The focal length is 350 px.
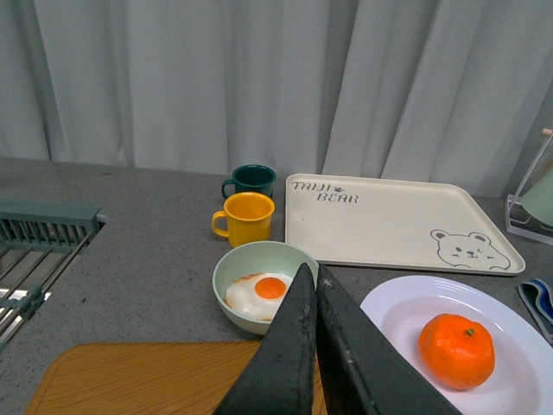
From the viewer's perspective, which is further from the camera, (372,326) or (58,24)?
(58,24)

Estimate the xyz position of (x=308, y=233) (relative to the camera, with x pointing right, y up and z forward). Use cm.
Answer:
(5.6, -3.4, 58.4)

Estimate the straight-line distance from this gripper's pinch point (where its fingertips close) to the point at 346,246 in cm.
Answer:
46.8

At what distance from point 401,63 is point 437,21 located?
0.082 metres

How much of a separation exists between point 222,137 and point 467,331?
53.6 centimetres

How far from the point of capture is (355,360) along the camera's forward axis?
0.064 metres

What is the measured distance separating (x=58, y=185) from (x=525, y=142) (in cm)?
92.5

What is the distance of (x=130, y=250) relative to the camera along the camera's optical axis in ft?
1.734

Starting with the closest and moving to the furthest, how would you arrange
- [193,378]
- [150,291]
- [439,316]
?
[193,378], [439,316], [150,291]

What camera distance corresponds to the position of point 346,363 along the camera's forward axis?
0.067 metres

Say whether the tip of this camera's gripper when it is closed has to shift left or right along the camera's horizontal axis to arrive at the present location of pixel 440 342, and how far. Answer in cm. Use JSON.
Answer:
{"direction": "right", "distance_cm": 16.1}

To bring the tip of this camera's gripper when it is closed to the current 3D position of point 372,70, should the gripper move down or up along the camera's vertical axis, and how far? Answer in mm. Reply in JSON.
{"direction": "up", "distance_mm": 267}

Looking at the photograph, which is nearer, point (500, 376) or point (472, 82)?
point (500, 376)

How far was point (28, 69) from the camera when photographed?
660 mm

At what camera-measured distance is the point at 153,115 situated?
2.237 feet

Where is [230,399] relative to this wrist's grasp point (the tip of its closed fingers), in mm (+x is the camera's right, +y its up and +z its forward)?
(-18, -12, -45)

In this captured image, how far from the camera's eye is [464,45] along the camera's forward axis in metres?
0.566

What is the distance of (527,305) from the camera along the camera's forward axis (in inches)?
18.42

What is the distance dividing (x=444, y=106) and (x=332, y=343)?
662mm

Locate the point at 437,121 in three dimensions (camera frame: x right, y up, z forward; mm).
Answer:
(303, 170, 642)

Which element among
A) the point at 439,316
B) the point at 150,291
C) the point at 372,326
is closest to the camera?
the point at 372,326

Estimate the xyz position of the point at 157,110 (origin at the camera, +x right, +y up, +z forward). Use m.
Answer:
(-0.232, 0.201, 0.675)

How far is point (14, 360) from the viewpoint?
366 millimetres

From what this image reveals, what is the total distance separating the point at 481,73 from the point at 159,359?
668 mm

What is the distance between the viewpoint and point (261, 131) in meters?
0.689

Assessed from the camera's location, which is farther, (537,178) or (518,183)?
(518,183)

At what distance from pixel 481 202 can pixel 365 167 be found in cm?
24.9
